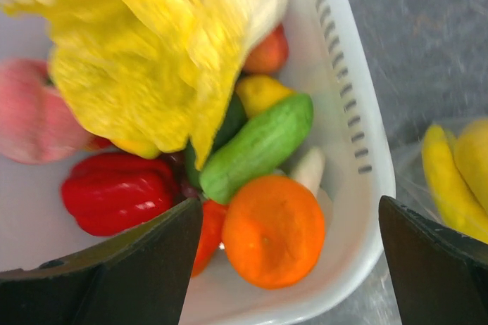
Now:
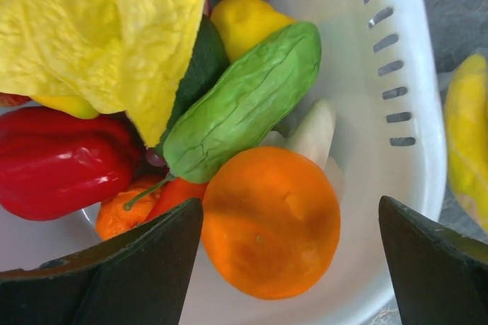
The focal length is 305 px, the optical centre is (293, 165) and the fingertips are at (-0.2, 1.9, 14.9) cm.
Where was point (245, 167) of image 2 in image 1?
[256, 187]
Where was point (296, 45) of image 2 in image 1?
[294, 108]
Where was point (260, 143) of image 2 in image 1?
[268, 176]
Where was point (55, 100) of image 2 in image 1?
[132, 145]
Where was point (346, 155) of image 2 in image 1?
[333, 186]
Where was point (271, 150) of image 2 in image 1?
[275, 176]
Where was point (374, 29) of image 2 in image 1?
[343, 97]
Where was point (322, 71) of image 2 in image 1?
[314, 127]
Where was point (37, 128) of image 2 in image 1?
[112, 165]
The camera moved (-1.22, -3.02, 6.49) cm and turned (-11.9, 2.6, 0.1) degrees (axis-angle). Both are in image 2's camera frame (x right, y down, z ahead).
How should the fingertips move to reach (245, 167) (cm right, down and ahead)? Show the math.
Match in image 1: (256, 187)
Lens distortion: small
With the camera's turn undone = (256, 187) rotated by (11.9, -2.6, -0.1) degrees = (242, 123)
Parallax in y = 123 − 167 = -44 px
Pixels from centre = 123 − 165 = -42 px
Depth = (focal length × move down − pixels from centre × move ahead) ÷ parallax = (305 × (-3.02) − (-42) × 6.49) ÷ (-44) = (-921.1 − (-272.58)) ÷ (-44) = -648.52 ÷ (-44) = 14.7 cm
Right of the camera = (x − centre x) × depth ÷ focal length = (245 − 293) × 14.7 ÷ 305 = -2.3 cm
Down from the camera = (y − centre y) × depth ÷ focal length = (167 − 165) × 14.7 ÷ 305 = 0.1 cm
Offset = (right, down, depth) − fingertips = (-2.3, 0.1, 14.7) − (-0.2, 1.9, 14.9) = (-2.1, -1.8, -0.2) cm
Between the fingers? maybe
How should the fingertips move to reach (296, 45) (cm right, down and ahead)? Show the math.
Match in image 1: (294, 108)
Lens distortion: small
With the camera's turn undone = (294, 108) rotated by (11.9, -2.6, -0.1) degrees = (280, 39)
Parallax in x = 280 − 296 = -16 px
Pixels from centre = 280 − 293 = -13 px
Depth = (focal length × move right − pixels from centre × move ahead) ÷ parallax = (305 × (-1.22) − (-13) × 6.49) ÷ (-16) = (-372.1 − (-84.37)) ÷ (-16) = -287.73 ÷ (-16) = 18.0 cm
Right of the camera = (x − centre x) × depth ÷ focal length = (296 − 293) × 18.0 ÷ 305 = 0.2 cm
Down from the camera = (y − centre y) × depth ÷ focal length = (45 − 165) × 18.0 ÷ 305 = -7.1 cm
Offset = (right, down, depth) − fingertips = (0.2, -7.1, 18.0) − (-0.2, 1.9, 14.9) = (0.4, -9.0, 3.1) cm
Between the fingers? no
